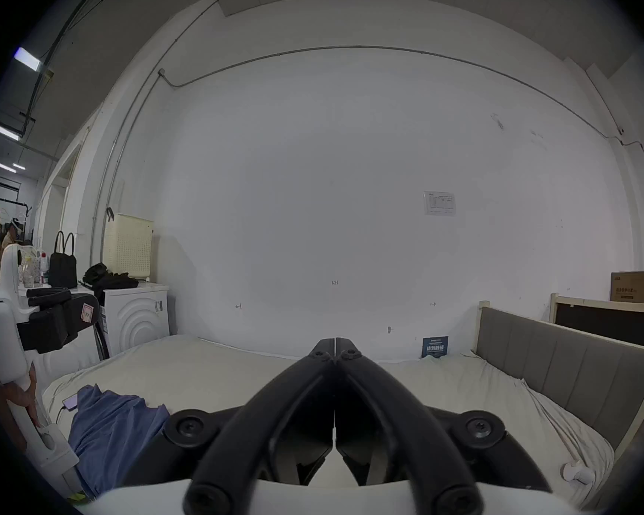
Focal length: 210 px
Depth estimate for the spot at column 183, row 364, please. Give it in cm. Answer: 84.8
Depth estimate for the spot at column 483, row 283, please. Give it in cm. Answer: 110.4
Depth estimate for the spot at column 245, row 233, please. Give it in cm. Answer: 136.8
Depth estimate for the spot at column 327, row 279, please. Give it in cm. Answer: 126.6
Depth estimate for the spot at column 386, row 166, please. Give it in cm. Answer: 125.1
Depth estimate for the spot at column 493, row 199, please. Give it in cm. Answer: 111.8
